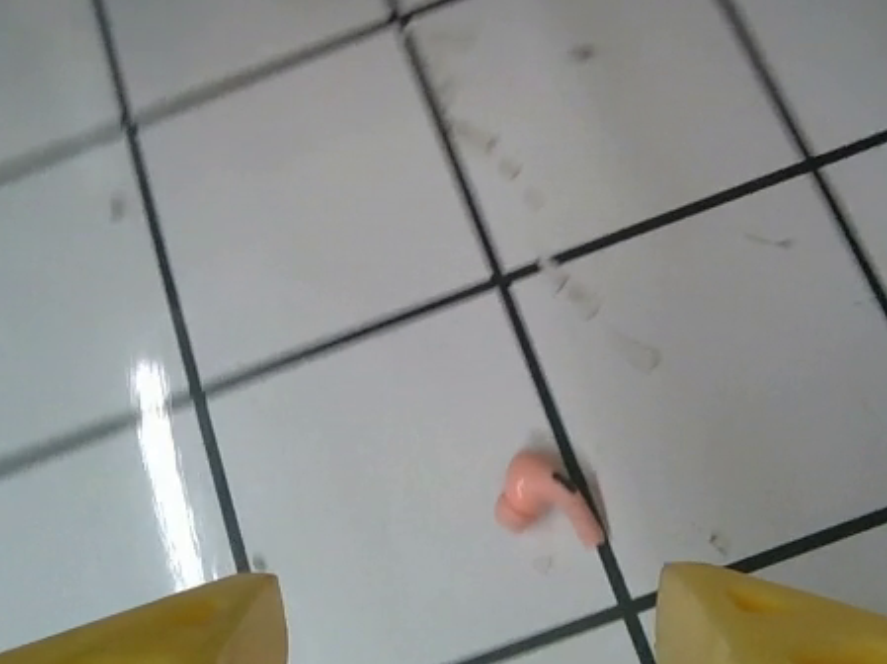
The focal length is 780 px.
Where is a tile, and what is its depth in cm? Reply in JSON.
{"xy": [605, 105], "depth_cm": 24.7}
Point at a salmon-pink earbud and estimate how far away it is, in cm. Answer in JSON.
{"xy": [536, 489], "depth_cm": 21.2}
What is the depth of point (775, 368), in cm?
22.1
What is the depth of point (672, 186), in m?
0.238
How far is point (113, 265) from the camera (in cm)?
25.6
